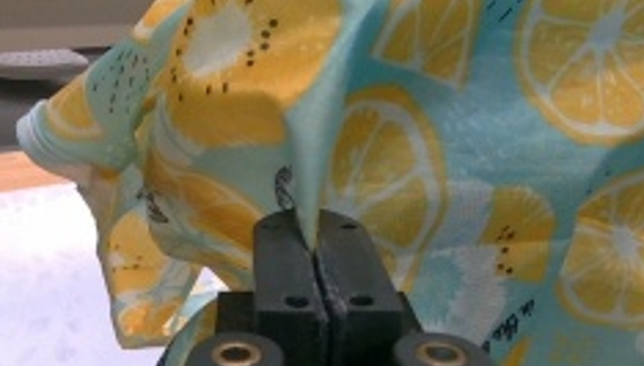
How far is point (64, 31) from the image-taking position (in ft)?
4.616

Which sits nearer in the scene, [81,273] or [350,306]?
[350,306]

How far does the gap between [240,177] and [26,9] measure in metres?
1.443

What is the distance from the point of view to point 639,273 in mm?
181

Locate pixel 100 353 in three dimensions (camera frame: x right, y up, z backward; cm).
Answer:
(-13.2, -10.2, -33.6)

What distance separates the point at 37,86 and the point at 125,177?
6.423 feet

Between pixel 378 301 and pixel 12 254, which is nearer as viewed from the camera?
pixel 378 301

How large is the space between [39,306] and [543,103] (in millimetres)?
322

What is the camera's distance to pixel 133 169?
6.38 inches

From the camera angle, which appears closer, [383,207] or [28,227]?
[383,207]

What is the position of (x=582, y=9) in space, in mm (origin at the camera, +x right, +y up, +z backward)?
(57, 38, -145)

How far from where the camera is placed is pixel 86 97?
15.6cm

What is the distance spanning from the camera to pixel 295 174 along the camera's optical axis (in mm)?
101

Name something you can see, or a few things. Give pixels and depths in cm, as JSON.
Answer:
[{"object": "lemon-print cloth", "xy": [538, 144], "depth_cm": 16.0}]

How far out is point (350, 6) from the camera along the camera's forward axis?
0.103 meters

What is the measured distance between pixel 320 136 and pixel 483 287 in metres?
0.089

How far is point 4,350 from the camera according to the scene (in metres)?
0.324

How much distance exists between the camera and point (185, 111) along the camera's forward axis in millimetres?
121
